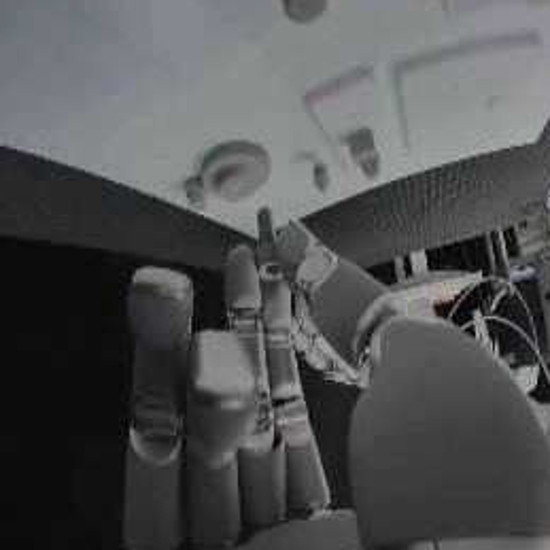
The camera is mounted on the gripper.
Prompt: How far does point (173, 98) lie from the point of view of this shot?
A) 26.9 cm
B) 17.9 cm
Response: B)

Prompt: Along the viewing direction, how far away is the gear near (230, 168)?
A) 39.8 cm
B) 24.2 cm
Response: B)

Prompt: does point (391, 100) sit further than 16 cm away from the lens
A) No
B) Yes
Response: B)

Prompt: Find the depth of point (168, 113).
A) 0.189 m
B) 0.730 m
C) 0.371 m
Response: A)

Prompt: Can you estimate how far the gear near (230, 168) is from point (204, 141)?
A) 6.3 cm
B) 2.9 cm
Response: B)

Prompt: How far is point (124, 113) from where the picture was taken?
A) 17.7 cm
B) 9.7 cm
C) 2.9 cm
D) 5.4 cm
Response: A)

